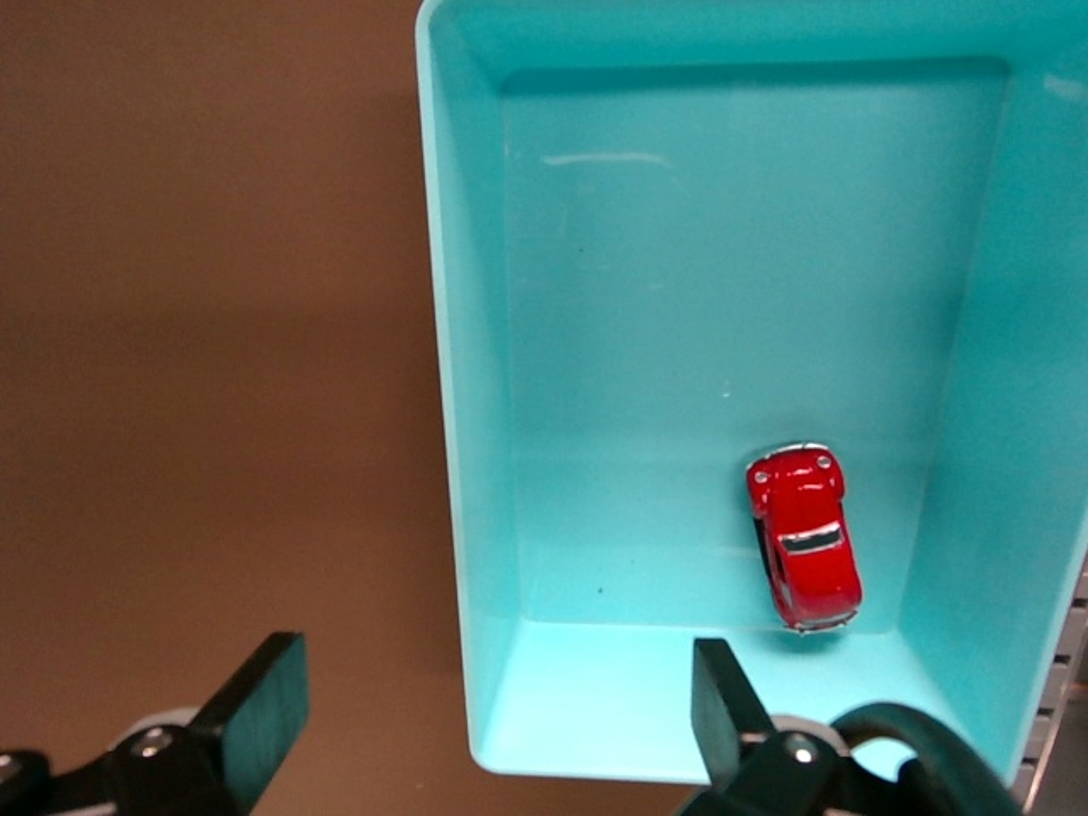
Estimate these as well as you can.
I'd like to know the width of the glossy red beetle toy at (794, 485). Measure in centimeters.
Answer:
4.3 centimeters.
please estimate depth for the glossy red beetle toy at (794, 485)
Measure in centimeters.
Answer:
33.0 centimeters.
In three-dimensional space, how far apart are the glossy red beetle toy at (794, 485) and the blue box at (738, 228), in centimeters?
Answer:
13.0 centimeters.
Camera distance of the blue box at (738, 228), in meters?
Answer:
0.309 meters.
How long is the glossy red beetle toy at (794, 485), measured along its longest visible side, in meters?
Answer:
0.094 meters.
